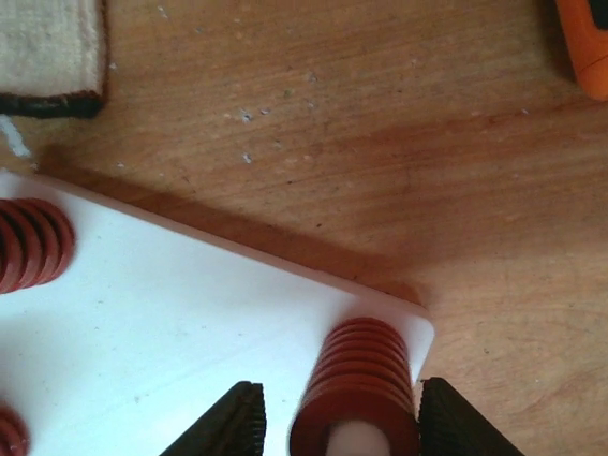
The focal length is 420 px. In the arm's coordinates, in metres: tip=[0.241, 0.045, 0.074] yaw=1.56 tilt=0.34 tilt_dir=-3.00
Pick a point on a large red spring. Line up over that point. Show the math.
Large red spring: pixel (354, 444)
Spot straight below the gripper: (343, 399)
Gap right in the image ≈ 0.003 m
Gap up in the image ≈ -0.003 m
Image right, in the arm's axes = (cos(yaw), sin(yaw)) = (cos(1.56), sin(1.56)) = (0.011, 1.000)
Image up, in the arm's axes = (-sin(yaw), cos(yaw)) = (-1.000, 0.011)
Move = gap right × image right + gap up × image up = 0.003 × (0.011, 1.000) + (-0.003) × (-1.000, 0.011) = (0.003, 0.003) m
Goal = tip + move = (0.241, 0.045) + (0.003, 0.003) = (0.244, 0.048) m
Distance to move = √(0.003² + 0.003²) = 0.004 m
Lined up to begin with (within 0.02 m)? 0.004 < 0.02, so yes
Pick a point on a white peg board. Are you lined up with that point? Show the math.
White peg board: pixel (165, 313)
Spot straight below the gripper: (343, 399)
Gap right in the image ≈ -0.065 m
Gap up in the image ≈ 0.007 m
Image right, in the arm's axes = (cos(yaw), sin(yaw)) = (cos(1.56), sin(1.56)) = (0.011, 1.000)
Image up, in the arm's axes = (-sin(yaw), cos(yaw)) = (-1.000, 0.011)
Move = gap right × image right + gap up × image up = -0.065 × (0.011, 1.000) + 0.007 × (-1.000, 0.011) = (-0.008, -0.065) m
Goal = tip + move = (0.241, 0.045) + (-0.008, -0.065) = (0.233, -0.020) m
Distance to move = √((-0.008)² + (-0.065)²) = 0.065 m
Lined up (within 0.02 m)? 0.065 ≥ 0.02, so no
